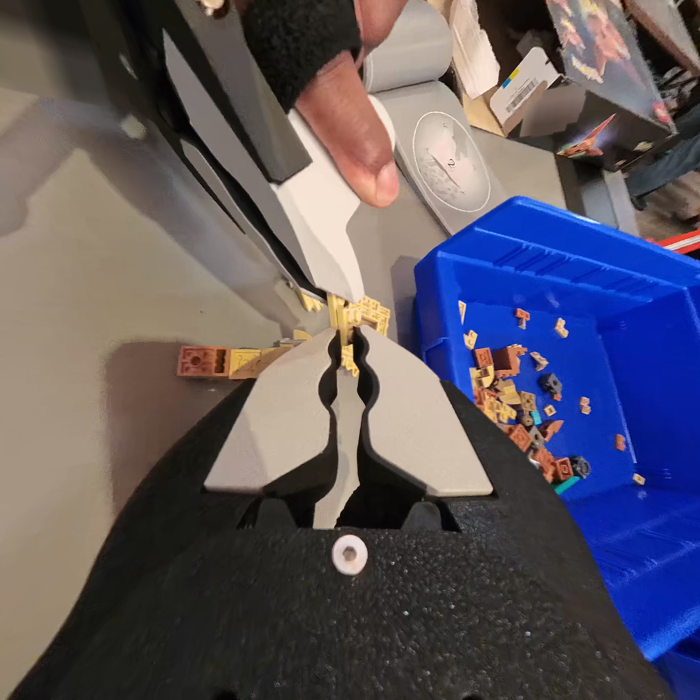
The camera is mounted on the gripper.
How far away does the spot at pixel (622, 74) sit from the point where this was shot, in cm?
38.7 centimetres or so.

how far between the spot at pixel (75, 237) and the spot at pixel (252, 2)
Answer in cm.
Estimated: 15.6 centimetres.

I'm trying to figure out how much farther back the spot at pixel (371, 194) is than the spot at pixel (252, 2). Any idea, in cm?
About 3.2 centimetres further away.

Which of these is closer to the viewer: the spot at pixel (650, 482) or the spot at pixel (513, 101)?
The spot at pixel (650, 482) is in front.

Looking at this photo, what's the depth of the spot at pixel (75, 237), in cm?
Looks like 16.0 centimetres.

